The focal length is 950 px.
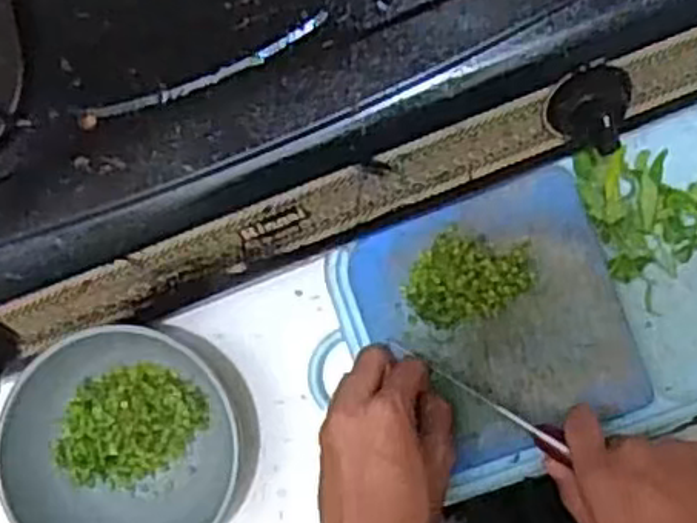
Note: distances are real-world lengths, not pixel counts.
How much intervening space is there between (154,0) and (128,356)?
239 millimetres

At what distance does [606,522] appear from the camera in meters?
0.525

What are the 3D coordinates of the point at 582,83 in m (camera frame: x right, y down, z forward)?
(0.140, -0.106, 0.563)

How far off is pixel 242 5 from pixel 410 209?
171mm

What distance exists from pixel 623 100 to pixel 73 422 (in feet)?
1.381

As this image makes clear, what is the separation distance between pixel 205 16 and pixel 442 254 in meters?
0.210

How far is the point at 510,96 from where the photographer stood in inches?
22.09

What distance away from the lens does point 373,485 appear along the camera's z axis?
0.531 meters

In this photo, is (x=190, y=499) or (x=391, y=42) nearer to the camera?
(x=391, y=42)

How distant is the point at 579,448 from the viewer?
55.3cm

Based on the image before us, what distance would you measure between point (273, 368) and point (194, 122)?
0.190m

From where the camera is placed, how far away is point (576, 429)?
56.3 centimetres

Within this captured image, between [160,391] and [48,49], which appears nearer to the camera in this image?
[48,49]

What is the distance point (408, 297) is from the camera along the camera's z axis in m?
0.638

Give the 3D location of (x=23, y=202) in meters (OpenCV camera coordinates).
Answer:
(-0.195, -0.035, 0.592)

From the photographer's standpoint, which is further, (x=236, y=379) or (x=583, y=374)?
(x=236, y=379)

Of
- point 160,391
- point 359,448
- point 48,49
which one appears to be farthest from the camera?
point 160,391

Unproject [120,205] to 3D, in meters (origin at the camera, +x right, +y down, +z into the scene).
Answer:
(-0.137, -0.034, 0.589)

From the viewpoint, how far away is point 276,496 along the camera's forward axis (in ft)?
2.172

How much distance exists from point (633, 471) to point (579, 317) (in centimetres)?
12.4

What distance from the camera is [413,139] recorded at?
22.69 inches

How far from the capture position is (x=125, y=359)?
66.9 centimetres

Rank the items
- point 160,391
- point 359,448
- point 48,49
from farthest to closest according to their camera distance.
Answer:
point 160,391, point 48,49, point 359,448
